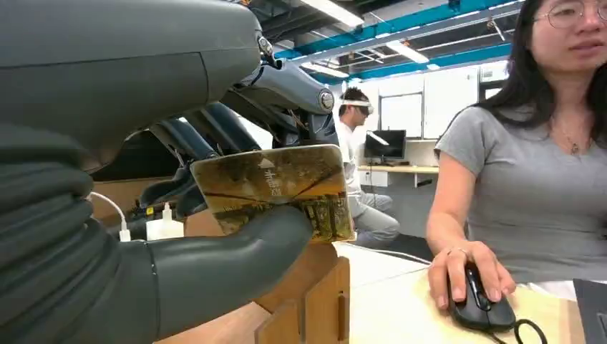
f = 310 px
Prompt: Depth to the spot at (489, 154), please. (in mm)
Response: approximately 632 mm

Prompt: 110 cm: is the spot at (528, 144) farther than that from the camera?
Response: no

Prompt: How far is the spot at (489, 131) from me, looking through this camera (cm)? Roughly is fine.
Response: approximately 63 cm

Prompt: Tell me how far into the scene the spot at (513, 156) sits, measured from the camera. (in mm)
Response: approximately 609 mm

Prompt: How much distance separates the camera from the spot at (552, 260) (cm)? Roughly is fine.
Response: approximately 62 cm

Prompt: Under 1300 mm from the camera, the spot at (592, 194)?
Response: yes

